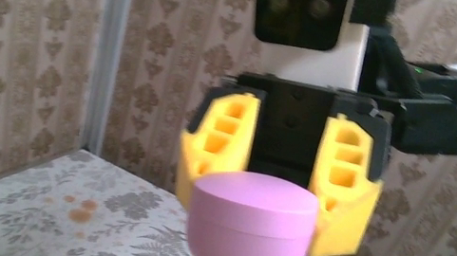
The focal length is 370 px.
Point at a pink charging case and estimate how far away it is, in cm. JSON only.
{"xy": [251, 221], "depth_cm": 9.9}
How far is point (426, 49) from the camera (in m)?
0.614
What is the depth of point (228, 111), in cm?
17.4
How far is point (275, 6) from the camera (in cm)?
16.6
